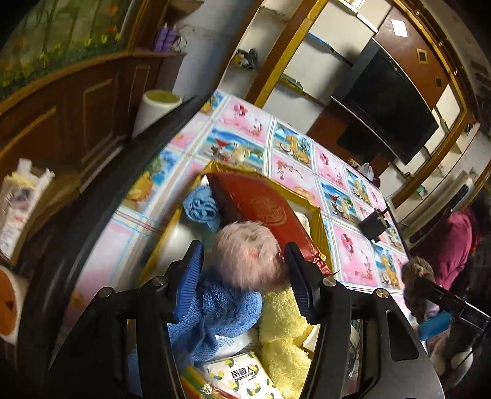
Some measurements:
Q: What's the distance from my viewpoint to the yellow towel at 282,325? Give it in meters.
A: 0.118 meters
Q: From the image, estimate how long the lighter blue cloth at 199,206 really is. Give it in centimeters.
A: 4.8 centimeters
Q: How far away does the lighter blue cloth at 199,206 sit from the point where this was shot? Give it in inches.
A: 7.3 inches
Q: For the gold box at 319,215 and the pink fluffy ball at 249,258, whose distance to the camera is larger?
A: the gold box
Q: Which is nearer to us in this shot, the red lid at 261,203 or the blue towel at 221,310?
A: the blue towel
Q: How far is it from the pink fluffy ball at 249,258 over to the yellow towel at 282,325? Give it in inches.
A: 2.7 inches
